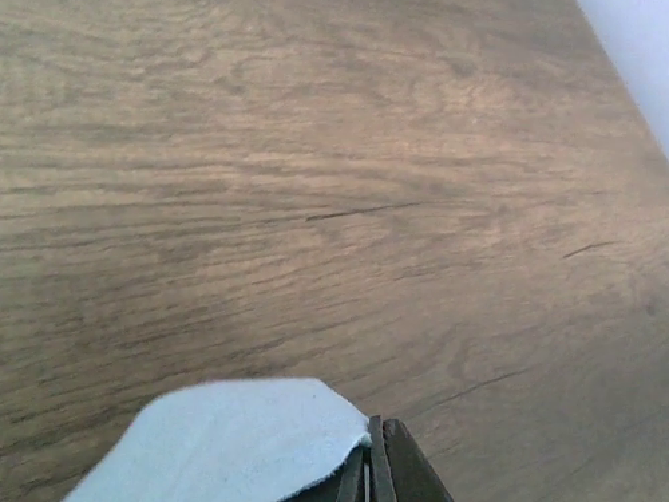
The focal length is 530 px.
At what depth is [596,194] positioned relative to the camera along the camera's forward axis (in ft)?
1.309

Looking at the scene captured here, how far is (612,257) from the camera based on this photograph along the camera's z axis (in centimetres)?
37.4

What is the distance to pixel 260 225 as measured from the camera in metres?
0.241

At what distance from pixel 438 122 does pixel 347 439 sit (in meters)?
0.288

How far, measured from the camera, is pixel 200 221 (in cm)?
22.7

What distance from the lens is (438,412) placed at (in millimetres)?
244

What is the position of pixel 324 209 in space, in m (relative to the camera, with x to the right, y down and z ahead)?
(-0.005, -0.021, 0.263)

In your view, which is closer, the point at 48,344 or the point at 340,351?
the point at 48,344

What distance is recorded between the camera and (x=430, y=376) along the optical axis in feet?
0.821

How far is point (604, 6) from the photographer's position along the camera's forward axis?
0.572 metres

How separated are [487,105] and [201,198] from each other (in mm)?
238

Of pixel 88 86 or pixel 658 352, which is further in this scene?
pixel 658 352

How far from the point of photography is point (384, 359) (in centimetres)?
24.2

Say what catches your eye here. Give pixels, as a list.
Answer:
- light blue cloth [218, 457]

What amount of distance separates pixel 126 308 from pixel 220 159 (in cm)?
8.3

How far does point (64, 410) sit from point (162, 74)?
0.508 feet

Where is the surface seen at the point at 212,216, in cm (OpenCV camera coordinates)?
(-5.3, -1.5, 23.1)

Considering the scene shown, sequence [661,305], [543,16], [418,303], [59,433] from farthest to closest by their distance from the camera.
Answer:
[543,16] > [661,305] > [418,303] > [59,433]
